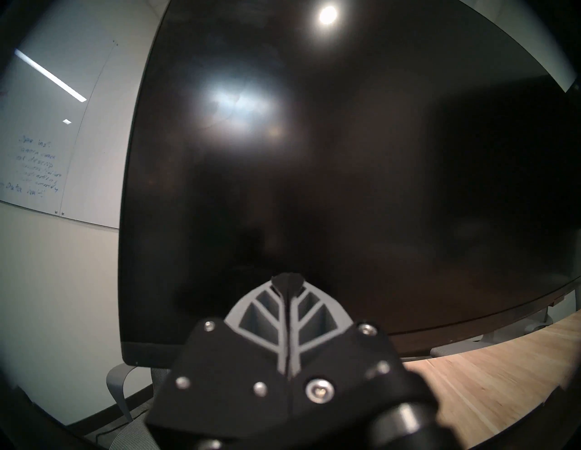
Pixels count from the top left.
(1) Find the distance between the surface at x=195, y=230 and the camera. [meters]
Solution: Roughly 0.131 m from the viewpoint.
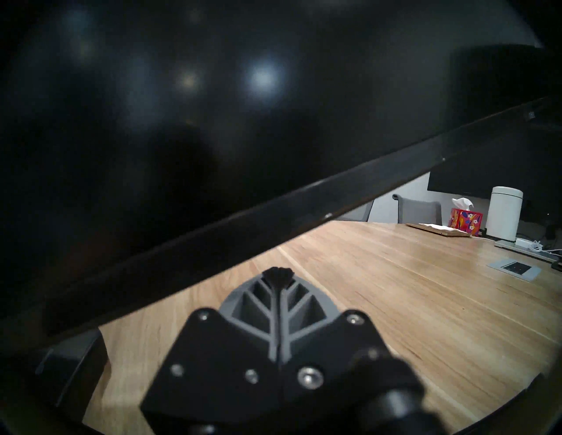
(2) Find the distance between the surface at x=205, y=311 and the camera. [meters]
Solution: Roughly 0.080 m from the viewpoint.
